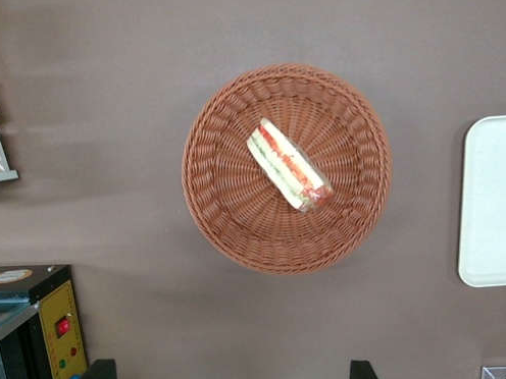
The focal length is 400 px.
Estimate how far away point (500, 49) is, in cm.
55.2
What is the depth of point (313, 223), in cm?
61.1
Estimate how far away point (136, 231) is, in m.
0.64
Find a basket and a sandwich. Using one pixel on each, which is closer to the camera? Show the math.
Basket: pixel (212, 194), depth ≈ 59.7 cm
Sandwich: pixel (289, 165), depth ≈ 49.9 cm
Comparison: 49.9 < 59.7
Answer: sandwich
